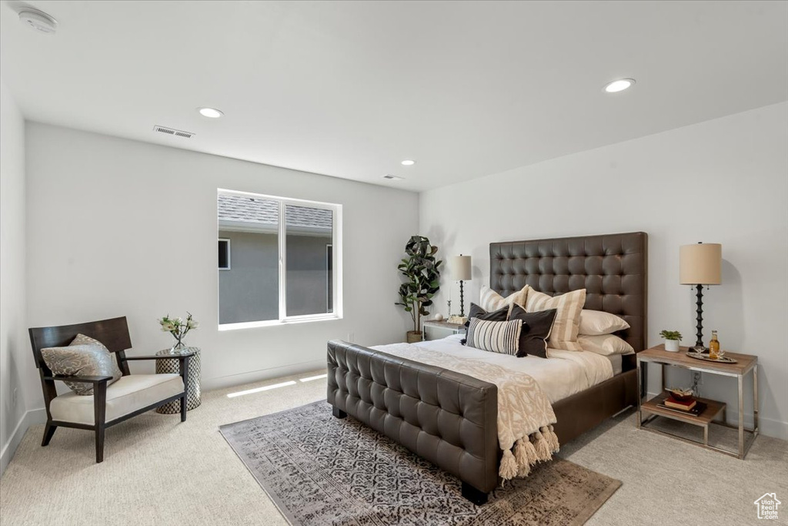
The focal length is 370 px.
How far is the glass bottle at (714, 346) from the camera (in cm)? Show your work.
Endpoints: (714, 330), (715, 359)
Actual size ~ 21.6 cm
Apparent size = sqrt((715 - 714)**2 + (359 - 330)**2) = 29 px
Depth = focal length * actual size / apparent size = 370 * 21.6 / 29 = 275.6 cm
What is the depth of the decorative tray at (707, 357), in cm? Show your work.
Endpoints: (687, 356), (734, 359)
Actual size ~ 34.7 cm
Apparent size = sqrt((734 - 687)**2 + (359 - 356)**2) = 47 px
Depth = focal length * actual size / apparent size = 370 * 34.7 / 47 = 273.2 cm
